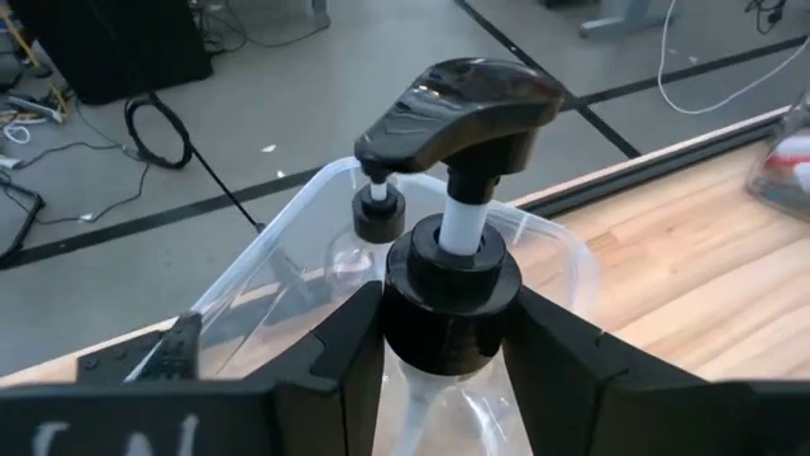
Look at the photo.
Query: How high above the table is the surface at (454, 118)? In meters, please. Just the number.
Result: 0.297
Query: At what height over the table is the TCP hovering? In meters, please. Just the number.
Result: 0.241
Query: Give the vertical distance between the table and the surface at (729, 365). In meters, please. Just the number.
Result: 0.000
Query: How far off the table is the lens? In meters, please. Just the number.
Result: 0.339
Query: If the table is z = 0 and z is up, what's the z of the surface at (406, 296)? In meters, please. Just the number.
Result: 0.262
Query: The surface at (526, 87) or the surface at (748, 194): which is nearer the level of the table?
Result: surface at (748, 194)
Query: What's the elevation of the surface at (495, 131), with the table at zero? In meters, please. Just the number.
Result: 0.294
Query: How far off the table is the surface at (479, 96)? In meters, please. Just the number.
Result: 0.298
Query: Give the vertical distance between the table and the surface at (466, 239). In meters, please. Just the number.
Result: 0.271
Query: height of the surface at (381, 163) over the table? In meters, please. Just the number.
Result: 0.292
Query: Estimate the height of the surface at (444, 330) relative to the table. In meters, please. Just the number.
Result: 0.258
